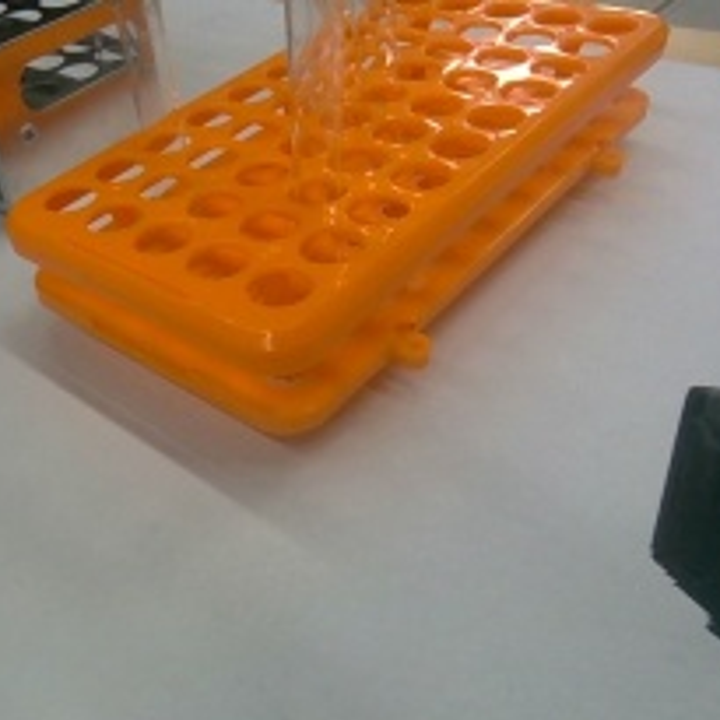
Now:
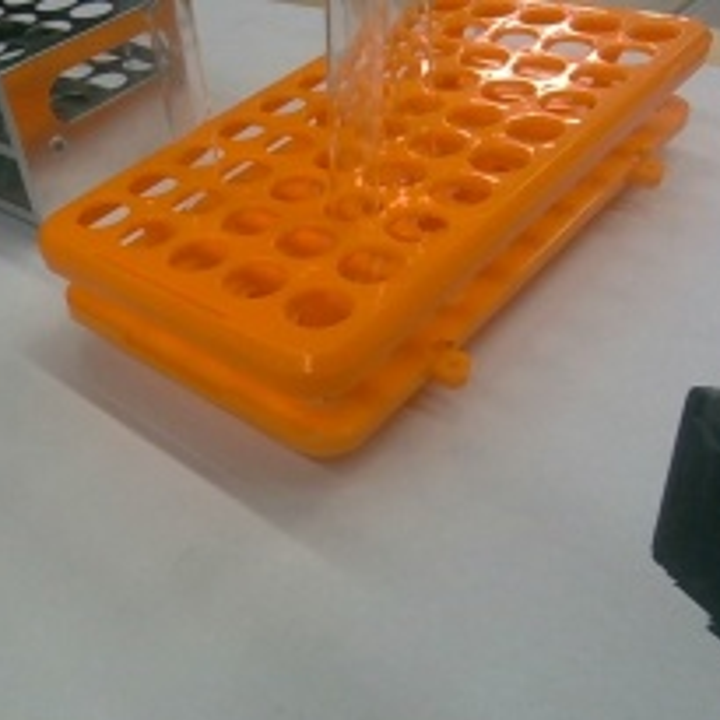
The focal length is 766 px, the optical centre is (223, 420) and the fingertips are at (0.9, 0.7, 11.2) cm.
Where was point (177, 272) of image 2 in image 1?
[143, 255]
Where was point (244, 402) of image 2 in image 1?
[208, 382]
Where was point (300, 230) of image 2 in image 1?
[264, 214]
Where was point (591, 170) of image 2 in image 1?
[551, 158]
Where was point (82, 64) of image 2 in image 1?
[52, 54]
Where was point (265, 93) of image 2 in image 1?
[234, 82]
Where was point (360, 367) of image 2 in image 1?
[320, 345]
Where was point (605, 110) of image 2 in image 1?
[564, 99]
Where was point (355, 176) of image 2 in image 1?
[319, 163]
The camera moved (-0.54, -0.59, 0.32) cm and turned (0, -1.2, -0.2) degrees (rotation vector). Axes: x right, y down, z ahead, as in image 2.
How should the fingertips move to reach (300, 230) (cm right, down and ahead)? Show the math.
Same point in image 1: (264, 214)
Lens distortion: small
Without the rotation = (264, 214) rotated by (0, 1.2, 0.2) degrees = (281, 214)
Parallax in x = 281 − 300 = -19 px
Pixels from centre = 281 − 223 = 58 px
Depth = (focal length × move right − pixels from centre × move ahead) / parallax = (766 × (-0.54) − 58 × 0.32) / (-19) = (-413.64 − 18.56) / (-19) = -432.2 / (-19) = 22.7 cm
Right of the camera = (x − centre x) × depth / focal length = (300 − 223) × 22.7 / 766 = 2.3 cm
Down from the camera = (y − centre y) × depth / focal length = (230 − 420) × 22.7 / 766 = -5.6 cm
Offset = (right, down, depth) − fingertips = (2.3, -5.6, 22.7) − (0.9, 0.7, 11.2) = (1.4, -6.3, 11.5) cm
Would closing now pinch that exact spot? no
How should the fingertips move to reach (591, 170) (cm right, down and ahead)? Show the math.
Same point in image 1: (551, 158)
Lens distortion: small
Without the rotation = (551, 158) rotated by (0, 1.2, 0.2) degrees = (571, 157)
Parallax in x = 571 − 591 = -20 px
Pixels from centre = 571 − 223 = 348 px
Depth = (focal length × move right − pixels from centre × move ahead) / parallax = (766 × (-0.54) − 348 × 0.32) / (-20) = (-413.64 − 111.36) / (-20) = -525 / (-20) = 26.2 cm
Right of the camera = (x − centre x) × depth / focal length = (591 − 223) × 26.2 / 766 = 12.6 cm
Down from the camera = (y − centre y) × depth / focal length = (170 − 420) × 26.2 / 766 = -8.6 cm
Offset = (right, down, depth) − fingertips = (12.6, -8.6, 26.2) − (0.9, 0.7, 11.2) = (11.7, -9.3, 15.0) cm
Would closing now pinch that exact spot? no
